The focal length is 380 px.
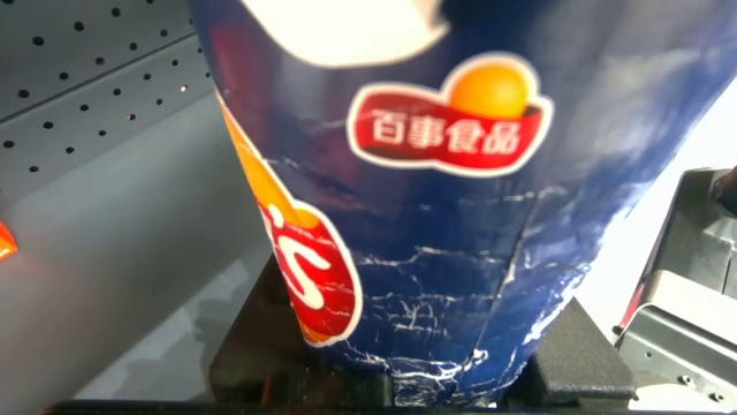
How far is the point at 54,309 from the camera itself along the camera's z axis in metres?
0.22

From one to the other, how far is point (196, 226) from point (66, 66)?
13.1 centimetres

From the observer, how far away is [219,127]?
319 millimetres

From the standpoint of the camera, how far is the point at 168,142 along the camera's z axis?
30.2cm

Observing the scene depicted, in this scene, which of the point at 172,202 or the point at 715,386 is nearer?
the point at 172,202

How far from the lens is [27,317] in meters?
0.22

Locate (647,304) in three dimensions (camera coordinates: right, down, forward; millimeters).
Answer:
(289, 95, 385)

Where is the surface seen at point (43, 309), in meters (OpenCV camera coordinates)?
(-0.195, 0.058, 0.224)

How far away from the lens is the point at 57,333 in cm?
21.8

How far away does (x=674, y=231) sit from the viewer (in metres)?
0.44

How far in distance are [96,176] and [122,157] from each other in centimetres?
2.4

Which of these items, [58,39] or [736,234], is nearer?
[58,39]

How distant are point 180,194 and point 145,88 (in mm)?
90

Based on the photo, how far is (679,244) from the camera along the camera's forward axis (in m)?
0.43

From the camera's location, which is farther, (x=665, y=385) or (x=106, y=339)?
(x=665, y=385)

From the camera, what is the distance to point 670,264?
412mm

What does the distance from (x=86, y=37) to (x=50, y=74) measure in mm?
33
